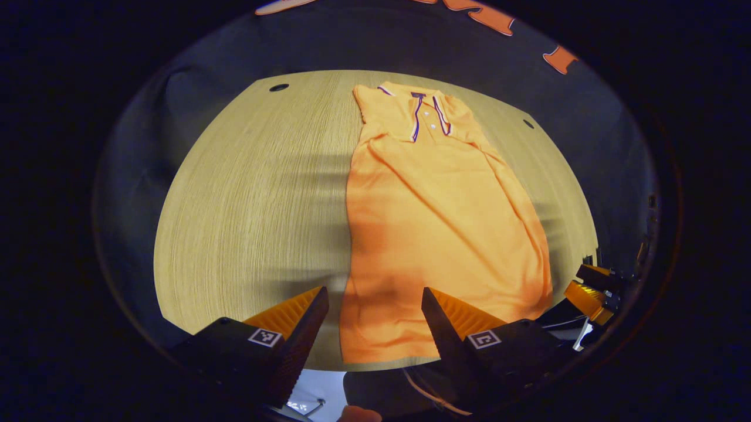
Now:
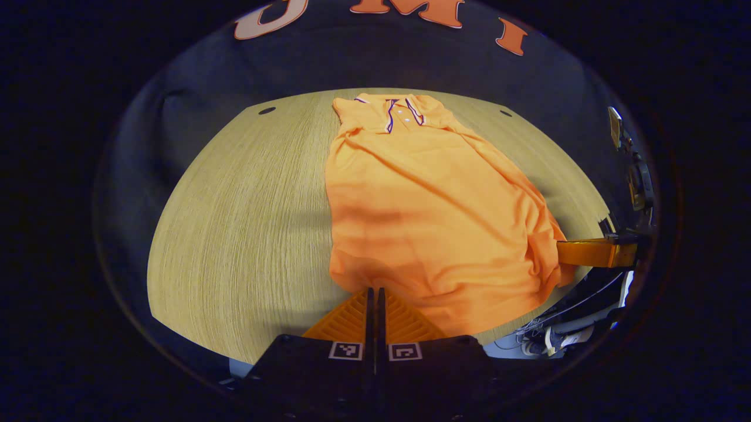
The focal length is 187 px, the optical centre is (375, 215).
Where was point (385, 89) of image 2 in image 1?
[411, 77]
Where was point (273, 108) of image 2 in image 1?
[286, 85]
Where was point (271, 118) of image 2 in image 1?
[283, 98]
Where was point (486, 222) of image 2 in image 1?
[486, 259]
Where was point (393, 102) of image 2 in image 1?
[420, 99]
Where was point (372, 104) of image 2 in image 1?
[397, 97]
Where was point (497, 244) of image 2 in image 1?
[488, 280]
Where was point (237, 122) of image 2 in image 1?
[245, 98]
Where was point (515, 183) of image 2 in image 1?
[523, 218]
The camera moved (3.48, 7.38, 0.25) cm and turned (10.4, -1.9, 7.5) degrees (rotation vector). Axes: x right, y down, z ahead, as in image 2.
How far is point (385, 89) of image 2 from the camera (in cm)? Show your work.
Same point in image 1: (411, 77)
Lens distortion: too large to triangulate
Estimated depth ≈ 52.5 cm
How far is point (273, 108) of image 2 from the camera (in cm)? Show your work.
Same point in image 1: (286, 85)
Lens distortion: too large to triangulate
Estimated depth ≈ 43.9 cm
